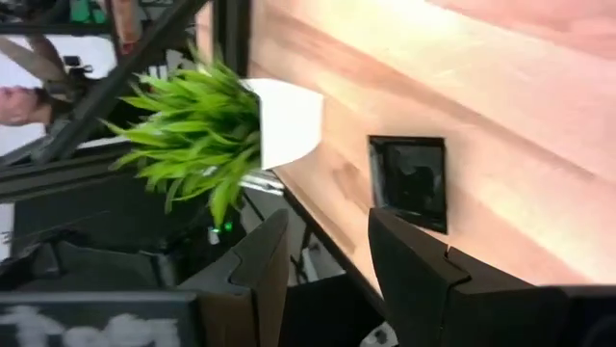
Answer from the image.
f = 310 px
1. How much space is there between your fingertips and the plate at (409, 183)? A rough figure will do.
12 cm
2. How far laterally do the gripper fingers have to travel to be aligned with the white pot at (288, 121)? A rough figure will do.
left by 3 cm
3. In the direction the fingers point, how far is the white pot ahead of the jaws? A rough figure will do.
17 cm
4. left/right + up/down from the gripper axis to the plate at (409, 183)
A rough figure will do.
right by 6 cm and down by 3 cm
